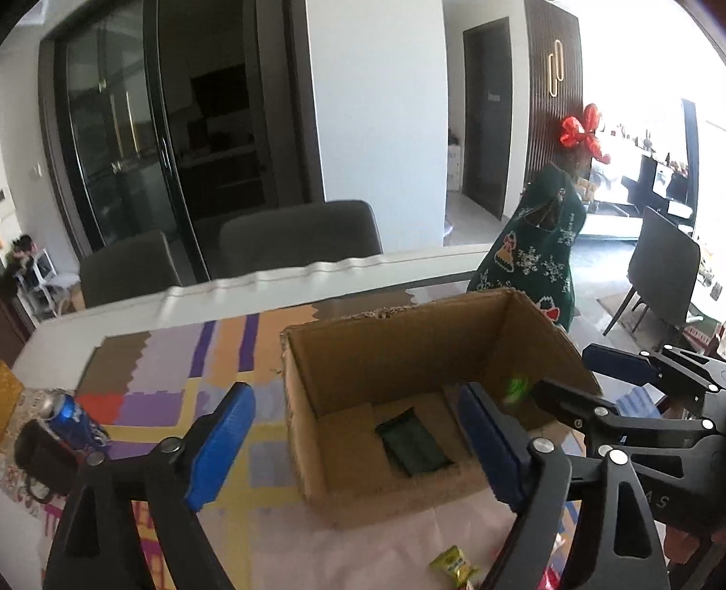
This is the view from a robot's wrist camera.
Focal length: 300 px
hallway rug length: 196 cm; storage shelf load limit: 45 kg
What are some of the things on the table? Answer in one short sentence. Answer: The table has a cardboard box, a patterned cloth, a blue can, a dark cup and some small packets on it.
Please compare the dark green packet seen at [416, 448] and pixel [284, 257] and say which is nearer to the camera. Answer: The dark green packet seen at [416, 448], it seems.
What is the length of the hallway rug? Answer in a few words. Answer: 196 cm
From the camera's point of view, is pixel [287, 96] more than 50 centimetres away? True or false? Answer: True.
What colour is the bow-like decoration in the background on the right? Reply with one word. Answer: Red
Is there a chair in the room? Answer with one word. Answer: Yes
